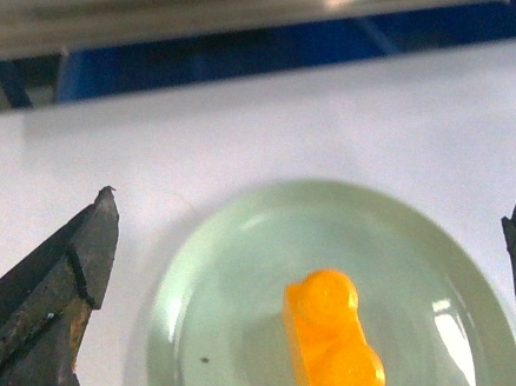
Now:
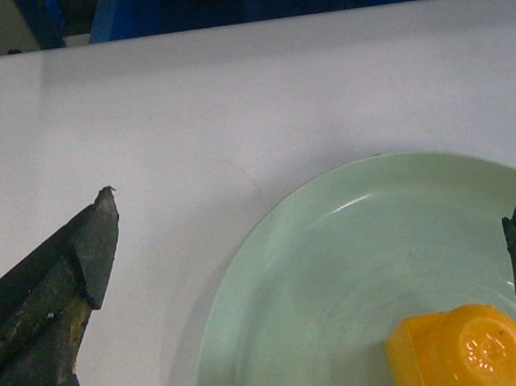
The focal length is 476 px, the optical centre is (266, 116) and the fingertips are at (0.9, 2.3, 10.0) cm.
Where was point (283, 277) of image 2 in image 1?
[211, 273]
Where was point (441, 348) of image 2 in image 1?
[303, 297]
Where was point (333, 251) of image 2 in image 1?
[249, 253]
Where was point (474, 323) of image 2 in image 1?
[322, 278]
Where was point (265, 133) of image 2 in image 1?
[204, 170]
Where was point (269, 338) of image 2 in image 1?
[200, 316]
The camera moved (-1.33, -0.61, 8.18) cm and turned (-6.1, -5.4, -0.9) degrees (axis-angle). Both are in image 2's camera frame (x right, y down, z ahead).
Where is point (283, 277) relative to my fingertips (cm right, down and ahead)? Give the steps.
Same point in image 1: (211, 273)
Lens distortion: small
Corrected for the turn = (211, 273) rotated by (6.1, 5.4, 0.9) degrees = (255, 217)
Shift in y = 217 - 277 = -60 px
Pixels from centre = 217 - 116 = 101 px
Depth = (focal length · move down - pixels from centre · move ahead) / shift = (476 · (-0.61) - 101 · 8.18) / (-60) = (-290.36 - 826.18) / (-60) = -1116.54 / (-60) = 18.6 cm
Right of the camera = (x - centre x) · depth / focal length = (283 - 266) · 18.6 / 476 = 0.7 cm
Down from the camera = (y - centre y) · depth / focal length = (277 - 116) · 18.6 / 476 = 6.3 cm
Offset = (right, down, depth) - fingertips = (0.7, 6.3, 18.6) - (0.9, 2.3, 10.0) = (-0.2, 4.0, 8.6) cm
Between the fingers? no
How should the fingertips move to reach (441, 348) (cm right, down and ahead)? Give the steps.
Same point in image 1: (303, 297)
Lens distortion: small
Corrected for the turn = (303, 297) rotated by (6.1, 5.4, 0.9) degrees = (344, 244)
Shift in y = 244 - 348 = -104 px
Pixels from centre = 244 - 116 = 128 px
Depth = (focal length · move down - pixels from centre · move ahead) / shift = (476 · (-0.61) - 128 · 8.18) / (-104) = (-290.36 - 1047.04) / (-104) = -1337.4 / (-104) = 12.9 cm
Right of the camera = (x - centre x) · depth / focal length = (441 - 266) · 12.9 / 476 = 4.7 cm
Down from the camera = (y - centre y) · depth / focal length = (348 - 116) · 12.9 / 476 = 6.3 cm
Offset = (right, down, depth) - fingertips = (4.7, 6.3, 12.9) - (0.9, 2.3, 10.0) = (3.8, 4.0, 2.9) cm
Between the fingers? no
